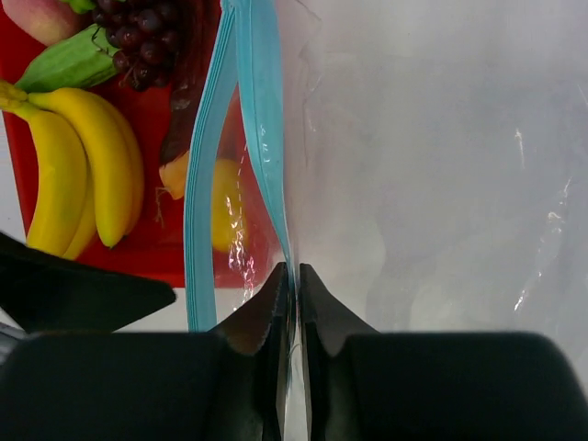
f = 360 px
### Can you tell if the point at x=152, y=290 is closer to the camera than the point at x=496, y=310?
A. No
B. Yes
B. Yes

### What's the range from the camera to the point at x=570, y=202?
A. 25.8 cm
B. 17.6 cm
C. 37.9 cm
A. 25.8 cm

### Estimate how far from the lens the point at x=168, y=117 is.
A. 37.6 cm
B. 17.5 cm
A. 37.6 cm

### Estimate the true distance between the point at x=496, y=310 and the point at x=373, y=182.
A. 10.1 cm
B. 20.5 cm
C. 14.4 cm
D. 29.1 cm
C. 14.4 cm

